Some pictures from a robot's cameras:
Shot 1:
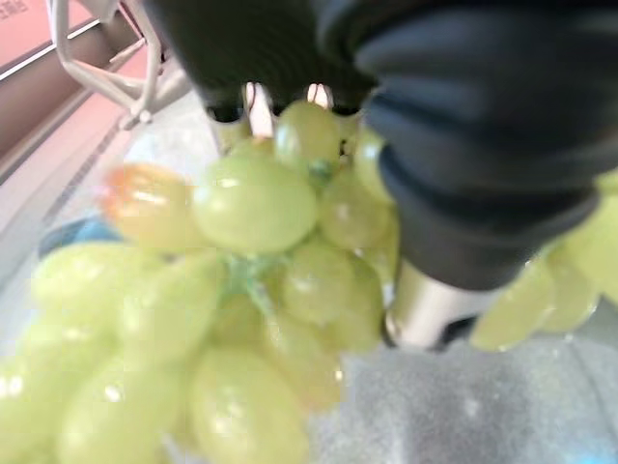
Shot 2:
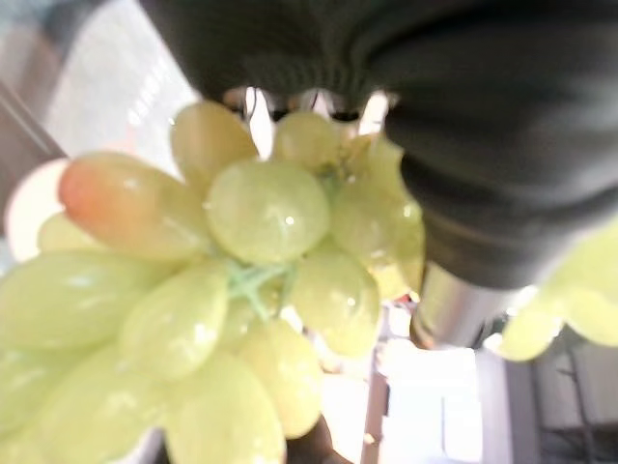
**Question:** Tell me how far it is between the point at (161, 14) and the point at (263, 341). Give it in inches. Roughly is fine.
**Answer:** 3

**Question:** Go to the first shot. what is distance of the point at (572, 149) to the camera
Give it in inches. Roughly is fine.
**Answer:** 2

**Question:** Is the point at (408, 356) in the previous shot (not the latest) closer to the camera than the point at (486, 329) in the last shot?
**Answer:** no

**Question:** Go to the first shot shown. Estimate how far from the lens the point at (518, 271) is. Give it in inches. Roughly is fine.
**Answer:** 2

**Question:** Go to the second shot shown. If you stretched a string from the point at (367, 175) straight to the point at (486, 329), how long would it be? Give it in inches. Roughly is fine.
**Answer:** 2

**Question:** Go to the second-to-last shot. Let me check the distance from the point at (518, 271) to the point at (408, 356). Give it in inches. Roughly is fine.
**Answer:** 4

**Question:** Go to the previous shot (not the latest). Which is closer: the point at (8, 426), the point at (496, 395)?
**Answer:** point at (8, 426)

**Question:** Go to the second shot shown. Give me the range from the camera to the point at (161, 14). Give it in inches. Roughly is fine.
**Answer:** 2

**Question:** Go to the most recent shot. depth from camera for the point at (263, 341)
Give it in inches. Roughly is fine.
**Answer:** 4

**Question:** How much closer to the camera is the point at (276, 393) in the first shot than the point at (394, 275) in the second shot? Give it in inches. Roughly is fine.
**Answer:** 1

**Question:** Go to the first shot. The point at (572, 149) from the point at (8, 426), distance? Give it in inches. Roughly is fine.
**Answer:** 5

